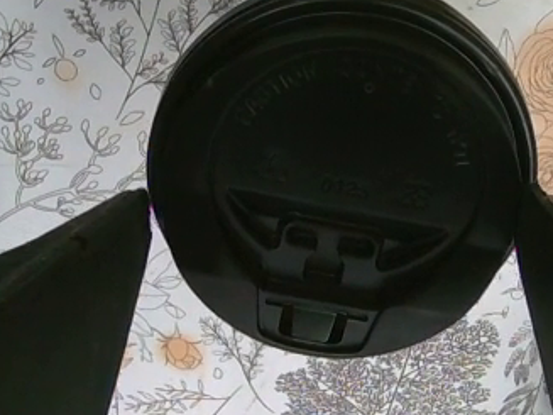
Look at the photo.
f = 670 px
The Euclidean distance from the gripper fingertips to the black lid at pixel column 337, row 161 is 13 millimeters.
